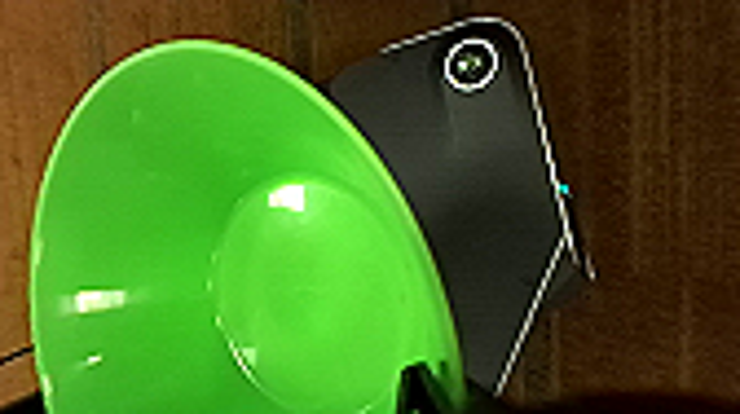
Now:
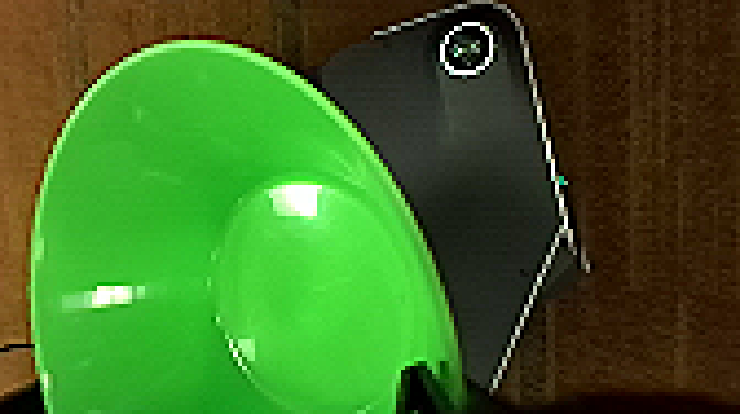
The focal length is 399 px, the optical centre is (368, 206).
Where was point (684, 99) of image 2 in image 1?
[685, 83]
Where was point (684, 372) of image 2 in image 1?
[689, 358]
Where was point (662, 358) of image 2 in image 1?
[667, 345]
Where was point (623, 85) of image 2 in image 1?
[623, 71]
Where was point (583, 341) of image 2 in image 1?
[587, 327]
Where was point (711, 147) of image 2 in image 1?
[713, 130]
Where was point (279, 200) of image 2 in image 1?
moved
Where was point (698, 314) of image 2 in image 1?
[702, 299]
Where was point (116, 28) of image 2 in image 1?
[134, 29]
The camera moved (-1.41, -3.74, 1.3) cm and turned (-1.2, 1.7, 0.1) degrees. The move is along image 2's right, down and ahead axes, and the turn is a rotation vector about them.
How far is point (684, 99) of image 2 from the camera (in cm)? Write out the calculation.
Match in image 1: (685, 83)
Lens distortion: small
Corrected for the turn = (685, 83) rotated by (1.2, -1.7, -0.1) degrees = (668, 76)
Shift in y = 76 - 99 = -23 px
Pixels from centre = 76 - 206 = -130 px
Depth = (focal length * move down - pixels from centre * move ahead) / shift = (399 * (-3.74) - (-130) * 1.3) / (-23) = (-1492.26 - (-169)) / (-23) = -1323.26 / (-23) = 57.5 cm
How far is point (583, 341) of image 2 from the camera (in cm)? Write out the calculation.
Match in image 1: (587, 327)
Lens distortion: small
Corrected for the turn = (587, 327) rotated by (1.2, -1.7, -0.1) degrees = (571, 316)
Shift in y = 316 - 341 = -25 px
Pixels from centre = 316 - 206 = 110 px
Depth = (focal length * move down - pixels from centre * move ahead) / shift = (399 * (-3.74) - 110 * 1.3) / (-25) = (-1492.26 - 143) / (-25) = -1635.26 / (-25) = 65.4 cm
